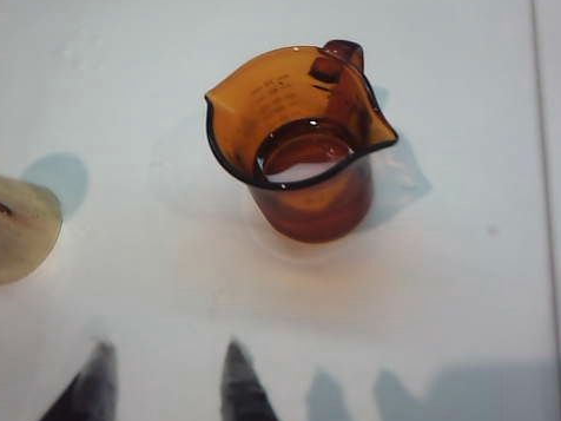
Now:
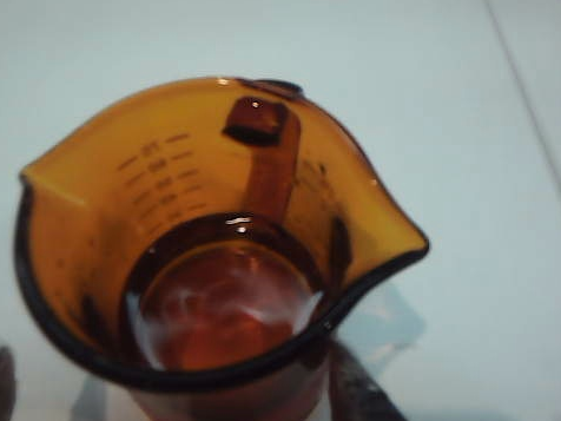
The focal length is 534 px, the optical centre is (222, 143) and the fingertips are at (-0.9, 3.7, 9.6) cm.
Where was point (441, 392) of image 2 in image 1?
[432, 221]
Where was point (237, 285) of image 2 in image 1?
[318, 156]
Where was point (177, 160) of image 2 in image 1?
[283, 89]
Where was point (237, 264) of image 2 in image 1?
[319, 146]
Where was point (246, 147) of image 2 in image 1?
[322, 83]
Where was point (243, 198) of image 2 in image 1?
[322, 110]
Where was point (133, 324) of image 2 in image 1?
[260, 175]
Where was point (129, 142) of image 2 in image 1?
[257, 79]
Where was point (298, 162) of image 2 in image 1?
[348, 92]
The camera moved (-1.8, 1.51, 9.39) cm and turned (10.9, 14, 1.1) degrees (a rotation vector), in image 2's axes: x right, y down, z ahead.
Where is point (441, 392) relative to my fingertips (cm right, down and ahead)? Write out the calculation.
Same point in image 1: (432, 221)
Lens distortion: small
Corrected for the turn = (432, 221) rotated by (-10.9, -14, -1.1) degrees = (300, 318)
Shift in x = 300 − 441 = -141 px
Pixels from centre = 300 − 222 = 78 px
Depth = (focal length × move right − pixels from centre × move ahead) / shift = (534 × (-1.8) − 78 × 9.39) / (-141) = (-961.2 − 732.42) / (-141) = -1693.62 / (-141) = 12.0 cm
Right of the camera = (x − centre x) × depth / focal length = (441 − 222) × 12.0 / 534 = 4.9 cm
Down from the camera = (y − centre y) × depth / focal length = (392 − 143) × 12.0 / 534 = 5.6 cm
From the fingertips = (right, down, depth) − fingertips = (4.9, 5.6, 12.0) − (-0.9, 3.7, 9.6) = (5.8, 1.9, 2.4) cm
Between the fingers? no
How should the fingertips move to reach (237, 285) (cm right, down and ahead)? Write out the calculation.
Same point in image 1: (318, 156)
Lens distortion: small
Corrected for the turn = (318, 156) rotated by (-10.9, -14, -1.1) degrees = (188, 258)
Shift in x = 188 − 237 = -49 px
Pixels from centre = 188 − 222 = -34 px
Depth = (focal length × move right − pixels from centre × move ahead) / shift = (534 × (-1.8) − (-34) × 9.39) / (-49) = (-961.2 − (-319.26)) / (-49) = -641.94 / (-49) = 13.1 cm
Right of the camera = (x − centre x) × depth / focal length = (237 − 222) × 13.1 / 534 = 0.4 cm
Down from the camera = (y − centre y) × depth / focal length = (285 − 143) × 13.1 / 534 = 3.5 cm
From the fingertips = (right, down, depth) − fingertips = (0.4, 3.5, 13.1) − (-0.9, 3.7, 9.6) = (1.3, -0.2, 3.5) cm
Between the fingers? no
